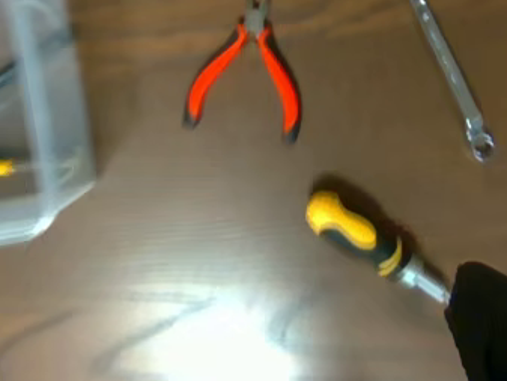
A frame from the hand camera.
> Suppose the stubby yellow-and-black screwdriver seen at (361, 234) was the goal and the gripper had been traveling to the right as the camera sees it. Has it overshot or stopped short?
stopped short
> Which half of the frame is the worse place to drop a tool that must not touch the stubby yellow-and-black screwdriver seen at (361, 234), right or left?
right
